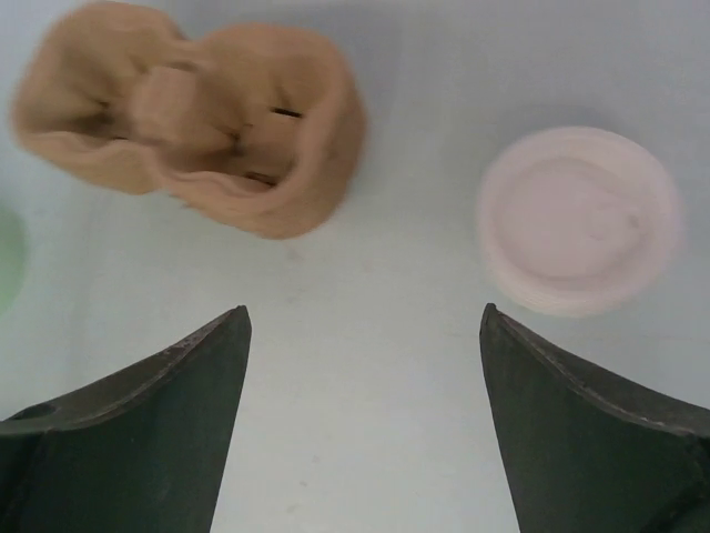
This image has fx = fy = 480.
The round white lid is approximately 10 cm in width.
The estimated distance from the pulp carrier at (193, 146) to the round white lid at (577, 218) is 21 cm.
